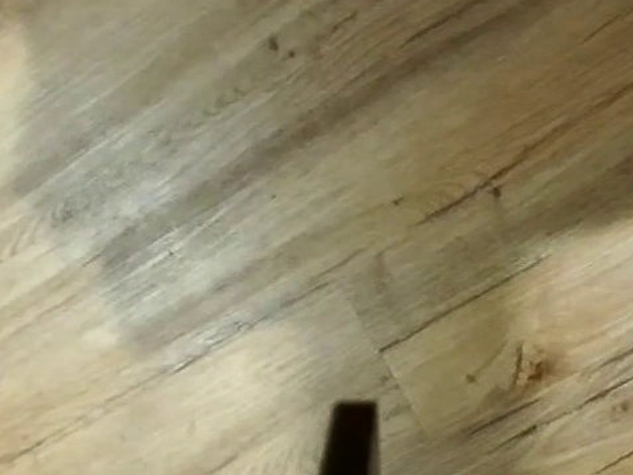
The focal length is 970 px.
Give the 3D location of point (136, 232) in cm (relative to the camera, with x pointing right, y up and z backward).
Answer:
(-16.8, 0.3, -94.9)

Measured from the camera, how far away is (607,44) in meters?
0.835

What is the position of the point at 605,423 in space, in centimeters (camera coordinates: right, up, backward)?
(26.0, -16.8, -84.5)

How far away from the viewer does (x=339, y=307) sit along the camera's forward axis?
90.1 centimetres

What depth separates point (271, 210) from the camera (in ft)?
2.992

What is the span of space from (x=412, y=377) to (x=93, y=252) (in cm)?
32.7

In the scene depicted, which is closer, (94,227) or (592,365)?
(592,365)

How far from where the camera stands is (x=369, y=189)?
88.7 cm

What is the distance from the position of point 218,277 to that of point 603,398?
373 millimetres

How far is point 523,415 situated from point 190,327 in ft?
1.066

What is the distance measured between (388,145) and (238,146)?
0.456 feet

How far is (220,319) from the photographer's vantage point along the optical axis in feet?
3.057

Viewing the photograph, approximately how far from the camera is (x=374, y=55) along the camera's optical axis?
0.880 metres

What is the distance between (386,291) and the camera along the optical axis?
0.888 m

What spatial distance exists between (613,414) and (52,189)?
0.567 meters

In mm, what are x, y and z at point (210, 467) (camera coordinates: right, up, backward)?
(-102, -223, -943)

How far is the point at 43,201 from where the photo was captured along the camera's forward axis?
3.192ft

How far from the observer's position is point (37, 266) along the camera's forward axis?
0.979 metres

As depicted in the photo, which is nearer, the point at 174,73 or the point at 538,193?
the point at 538,193

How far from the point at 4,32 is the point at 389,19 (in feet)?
1.197

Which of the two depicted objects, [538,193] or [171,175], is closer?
[538,193]
